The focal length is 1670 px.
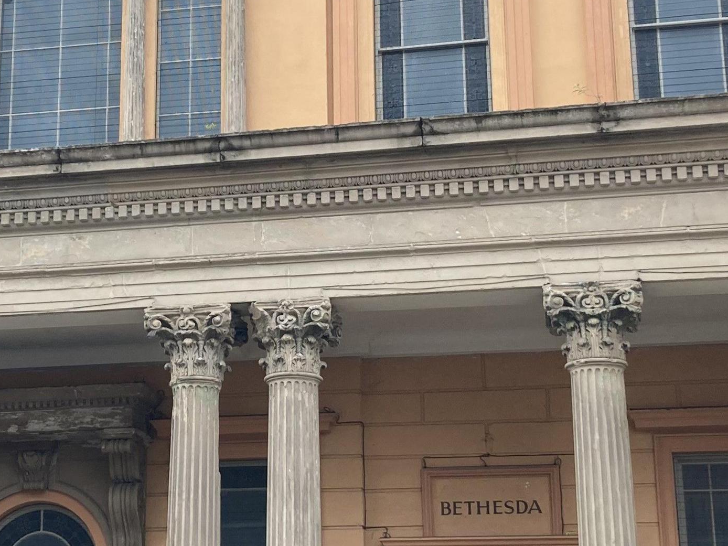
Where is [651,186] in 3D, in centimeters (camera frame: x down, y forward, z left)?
(-80, 1580, -265)

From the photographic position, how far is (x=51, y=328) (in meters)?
17.2

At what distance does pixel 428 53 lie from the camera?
729 inches

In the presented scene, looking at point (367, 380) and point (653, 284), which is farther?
point (367, 380)

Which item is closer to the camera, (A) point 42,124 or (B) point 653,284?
(B) point 653,284

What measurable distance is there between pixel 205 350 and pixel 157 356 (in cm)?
287

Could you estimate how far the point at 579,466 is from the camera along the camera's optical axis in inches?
603

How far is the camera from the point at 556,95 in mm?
18041

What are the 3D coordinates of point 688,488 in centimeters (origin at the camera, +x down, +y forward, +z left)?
(228, 1830, -343)

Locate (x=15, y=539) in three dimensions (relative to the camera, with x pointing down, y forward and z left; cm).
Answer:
(310, 1927, 404)

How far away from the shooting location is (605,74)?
58.8 feet

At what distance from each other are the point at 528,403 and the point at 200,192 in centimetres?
461

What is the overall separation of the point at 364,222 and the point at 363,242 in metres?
0.20

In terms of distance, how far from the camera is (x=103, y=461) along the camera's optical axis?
19018 millimetres

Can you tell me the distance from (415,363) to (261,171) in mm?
3613

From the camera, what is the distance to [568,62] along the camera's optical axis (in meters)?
18.1

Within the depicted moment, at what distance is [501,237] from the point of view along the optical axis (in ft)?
52.1

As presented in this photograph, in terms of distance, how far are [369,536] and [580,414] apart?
3.81m

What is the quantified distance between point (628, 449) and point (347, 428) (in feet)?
13.4

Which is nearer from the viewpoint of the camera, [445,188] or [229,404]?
[445,188]

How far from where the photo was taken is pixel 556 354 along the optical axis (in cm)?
1858
